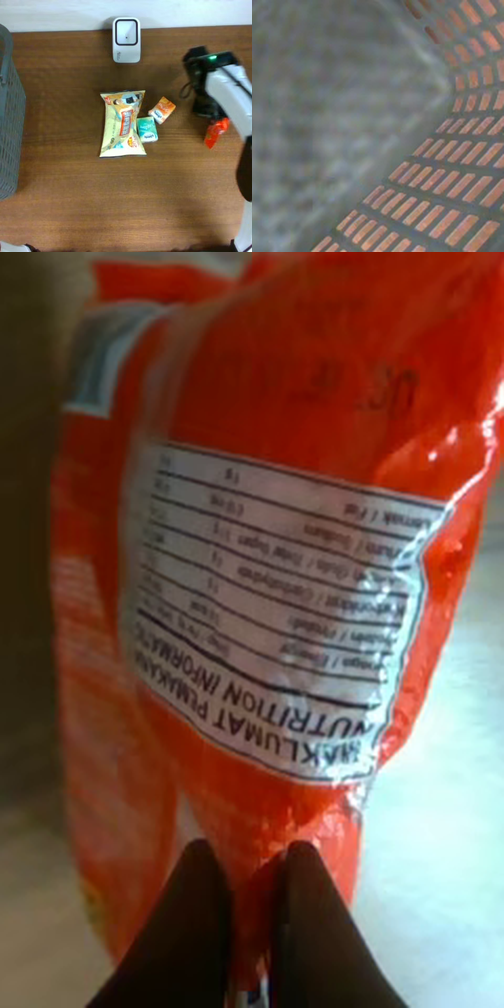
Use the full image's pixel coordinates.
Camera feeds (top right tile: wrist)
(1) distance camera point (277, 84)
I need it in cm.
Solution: Point (277, 84) sits about 45.3 cm away.
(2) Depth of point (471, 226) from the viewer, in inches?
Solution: Roughly 11.7 in.
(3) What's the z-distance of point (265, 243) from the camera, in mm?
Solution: Somewhere near 441 mm.
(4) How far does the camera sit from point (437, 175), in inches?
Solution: Roughly 15.7 in.
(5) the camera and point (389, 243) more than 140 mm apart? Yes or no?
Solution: Yes
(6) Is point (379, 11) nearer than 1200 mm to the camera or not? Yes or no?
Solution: Yes
